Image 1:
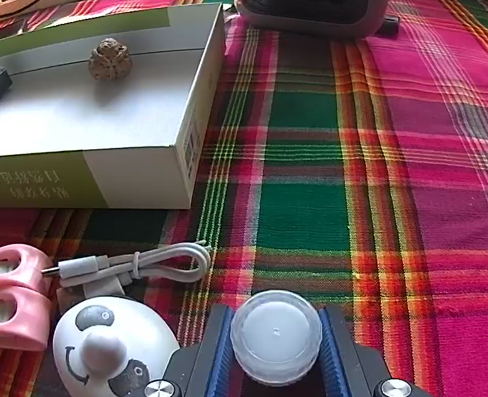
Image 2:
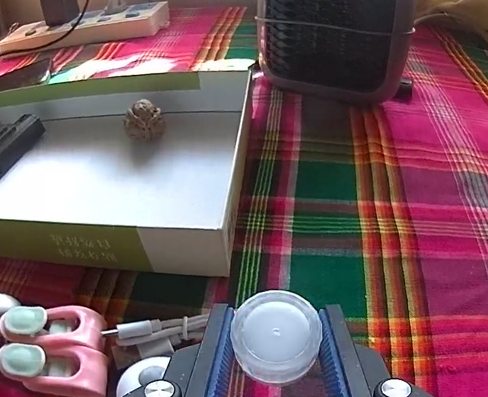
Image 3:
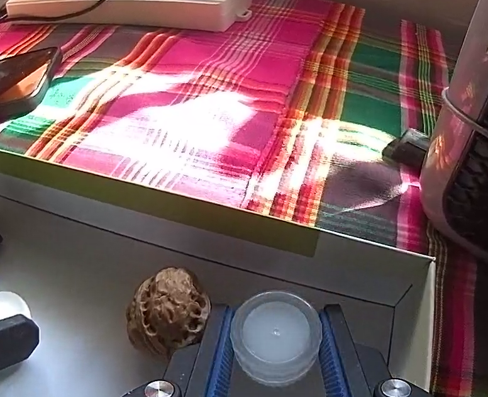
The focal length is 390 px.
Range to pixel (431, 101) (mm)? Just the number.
233
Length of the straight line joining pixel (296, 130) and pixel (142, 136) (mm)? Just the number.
82
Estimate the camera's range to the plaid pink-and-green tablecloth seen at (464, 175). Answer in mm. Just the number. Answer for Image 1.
168
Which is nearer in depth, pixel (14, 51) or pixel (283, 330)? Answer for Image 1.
pixel (283, 330)
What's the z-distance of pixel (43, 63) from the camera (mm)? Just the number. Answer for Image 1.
264
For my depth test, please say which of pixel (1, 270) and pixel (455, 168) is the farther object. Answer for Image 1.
pixel (455, 168)
